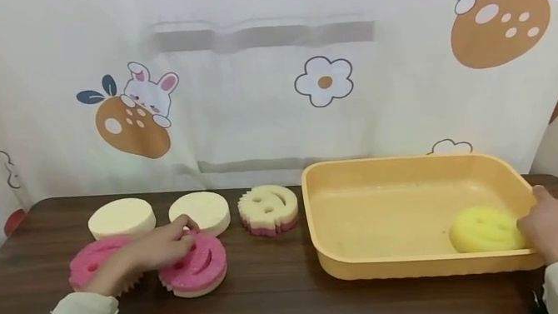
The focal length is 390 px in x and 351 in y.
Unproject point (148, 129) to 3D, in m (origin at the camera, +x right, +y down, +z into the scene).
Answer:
(-0.213, -0.049, 0.631)

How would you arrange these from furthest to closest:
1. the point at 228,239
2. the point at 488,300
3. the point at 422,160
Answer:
1. the point at 422,160
2. the point at 228,239
3. the point at 488,300

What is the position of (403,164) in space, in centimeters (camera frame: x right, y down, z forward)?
(22.3, 1.5, 70.1)

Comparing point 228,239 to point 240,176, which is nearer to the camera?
point 228,239

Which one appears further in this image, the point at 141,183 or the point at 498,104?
the point at 141,183

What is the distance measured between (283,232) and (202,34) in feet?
1.16

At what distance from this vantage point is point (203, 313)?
508 mm

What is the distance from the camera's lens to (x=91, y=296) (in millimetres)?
399

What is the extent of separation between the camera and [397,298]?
52.4 centimetres

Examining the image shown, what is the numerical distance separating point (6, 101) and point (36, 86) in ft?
0.21

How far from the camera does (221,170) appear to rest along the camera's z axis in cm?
70.1

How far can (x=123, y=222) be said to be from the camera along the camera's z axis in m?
0.63

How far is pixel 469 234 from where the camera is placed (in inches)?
22.45

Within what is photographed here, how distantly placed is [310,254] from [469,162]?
0.36m

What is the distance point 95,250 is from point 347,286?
375 millimetres

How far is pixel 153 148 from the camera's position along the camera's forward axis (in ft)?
2.16

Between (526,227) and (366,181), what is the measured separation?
256 mm

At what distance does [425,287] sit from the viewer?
0.54m

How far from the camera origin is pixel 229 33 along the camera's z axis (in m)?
0.53

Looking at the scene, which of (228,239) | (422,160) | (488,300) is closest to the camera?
(488,300)

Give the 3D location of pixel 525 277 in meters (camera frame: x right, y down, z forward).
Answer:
(0.338, 0.183, 0.528)

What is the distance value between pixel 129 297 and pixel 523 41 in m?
0.70

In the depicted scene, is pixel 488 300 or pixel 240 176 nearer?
pixel 488 300
